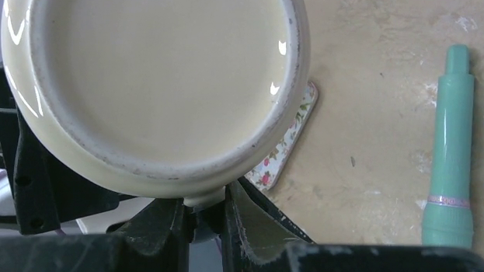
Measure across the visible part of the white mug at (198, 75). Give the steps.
Physical span ~ 8.6 cm
Edges: (6, 75), (307, 75)
Span in the image = 307 - 6 = 301 px
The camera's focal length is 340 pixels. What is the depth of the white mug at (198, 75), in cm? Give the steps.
Depth = focal length * physical span / span in the image = 340 * 8.6 / 301 = 9.7 cm
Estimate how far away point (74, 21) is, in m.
0.09
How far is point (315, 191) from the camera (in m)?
0.53
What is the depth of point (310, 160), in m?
0.54
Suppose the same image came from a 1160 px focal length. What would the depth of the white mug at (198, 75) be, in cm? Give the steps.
Depth = focal length * physical span / span in the image = 1160 * 8.6 / 301 = 33.1 cm
